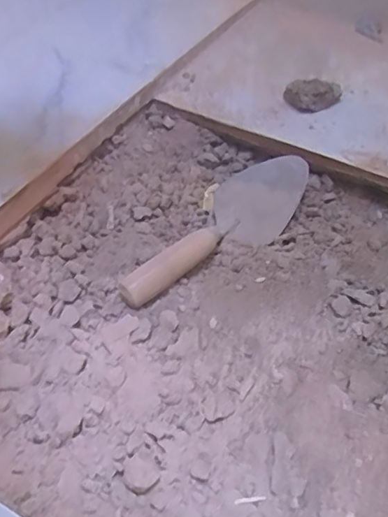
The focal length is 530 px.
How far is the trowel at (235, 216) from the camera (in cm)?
59.7
